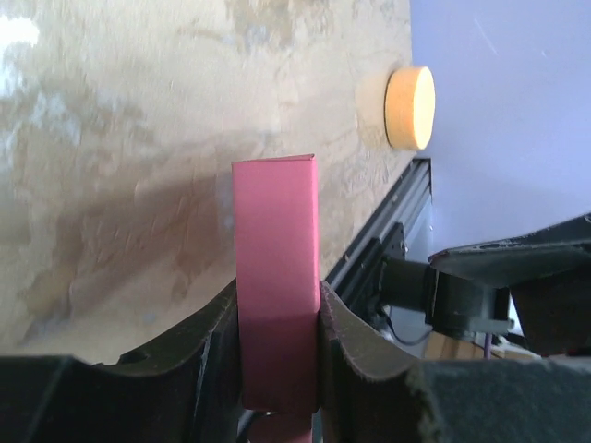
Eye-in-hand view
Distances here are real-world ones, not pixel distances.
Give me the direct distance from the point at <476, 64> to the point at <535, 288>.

0.461m

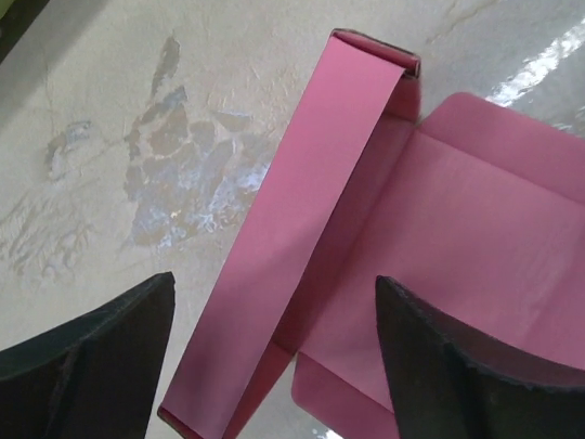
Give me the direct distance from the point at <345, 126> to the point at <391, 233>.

0.089m

